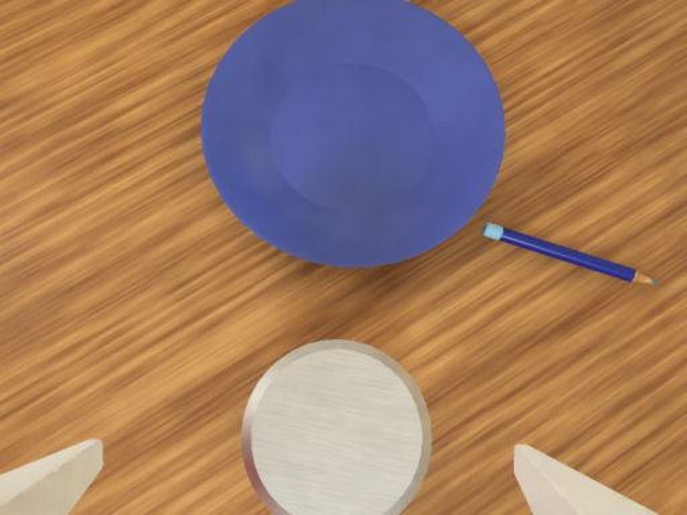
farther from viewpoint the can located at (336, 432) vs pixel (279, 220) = pixel (279, 220)
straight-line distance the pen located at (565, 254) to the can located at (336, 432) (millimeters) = 199
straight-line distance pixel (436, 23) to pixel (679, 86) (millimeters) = 162
